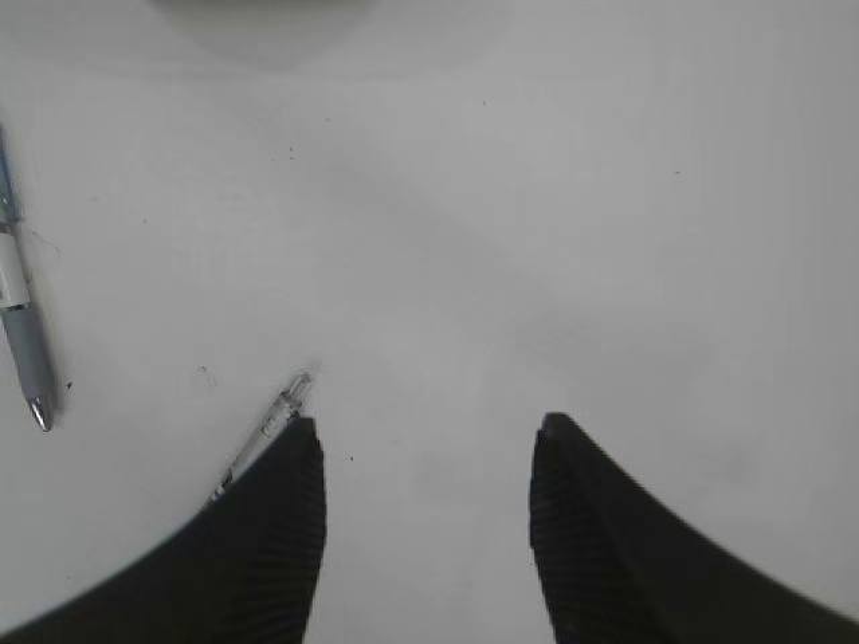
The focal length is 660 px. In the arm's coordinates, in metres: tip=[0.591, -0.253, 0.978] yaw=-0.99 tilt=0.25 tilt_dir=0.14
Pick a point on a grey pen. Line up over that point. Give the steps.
Grey pen: at (290, 405)
Where the gripper would land: (373, 269)
Error right in the picture: about -0.040 m
Error up in the picture: about -0.060 m
Picture right, in the arm's axes = (cos(yaw), sin(yaw)) = (cos(-0.99), sin(-0.99)) = (0.549, -0.836)
Picture up, in the arm's axes = (-sin(yaw), cos(yaw)) = (0.836, 0.549)
Move = error right * picture right + error up * picture up = -0.040 * (0.549, -0.836) + (-0.060) * (0.836, 0.549) = (-0.072, 0.000) m
New position = tip + move = (0.591, -0.253) + (-0.072, 0.000) = (0.519, -0.253) m
Length of the move = sqrt((-0.072)^2 + 0.000^2) = 0.072 m
Lined up before moving (within 0.02 m)? 0.072 >= 0.02, so no
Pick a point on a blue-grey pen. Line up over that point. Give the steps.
Blue-grey pen: at (24, 336)
Where the gripper would land: (373, 269)
Error right in the picture: about -0.147 m
Error up in the picture: about -0.023 m
Picture right, in the arm's axes = (cos(yaw), sin(yaw)) = (cos(-0.99), sin(-0.99)) = (0.549, -0.836)
Picture up, in the arm's axes = (-sin(yaw), cos(yaw)) = (0.836, 0.549)
Move = error right * picture right + error up * picture up = -0.147 * (0.549, -0.836) + (-0.023) * (0.836, 0.549) = (-0.100, 0.110) m
New position = tip + move = (0.591, -0.253) + (-0.100, 0.110) = (0.491, -0.143) m
Length of the move = sqrt((-0.100)^2 + 0.110^2) = 0.149 m
Lined up before moving (within 0.02 m)? 0.149 >= 0.02, so no
